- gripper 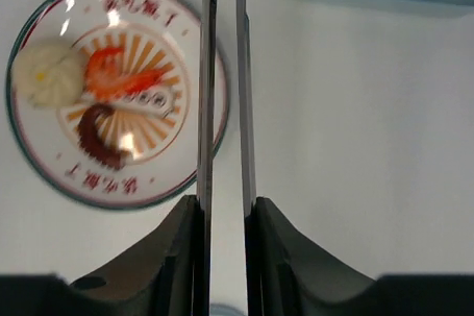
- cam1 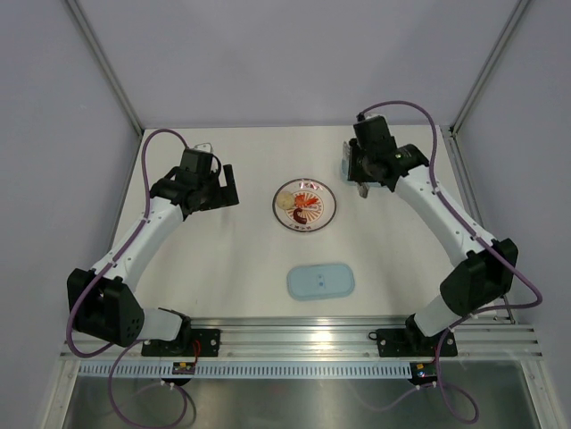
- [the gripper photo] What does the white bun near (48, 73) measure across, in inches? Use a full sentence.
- The estimated width of the white bun near (48, 73) is 2.2 in.
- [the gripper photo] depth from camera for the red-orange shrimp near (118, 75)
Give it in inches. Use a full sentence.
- The distance between the lens and the red-orange shrimp near (118, 75) is 14.1 in.
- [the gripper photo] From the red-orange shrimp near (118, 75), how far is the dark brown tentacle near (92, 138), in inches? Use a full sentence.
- Measured in 3D, the distance from the red-orange shrimp near (118, 75) to the dark brown tentacle near (92, 138) is 2.4 in.
